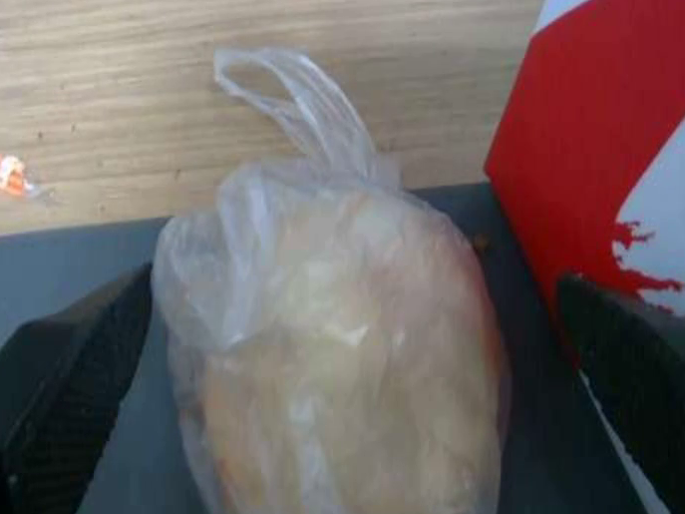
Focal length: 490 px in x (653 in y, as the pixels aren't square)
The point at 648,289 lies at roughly 0.11 m from the camera.
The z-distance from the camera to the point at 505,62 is 0.23 m.
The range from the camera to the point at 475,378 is 0.11 m.
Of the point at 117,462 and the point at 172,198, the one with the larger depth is the point at 172,198.
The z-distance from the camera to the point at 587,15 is 0.13 m.
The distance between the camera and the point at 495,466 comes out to 0.11 m.
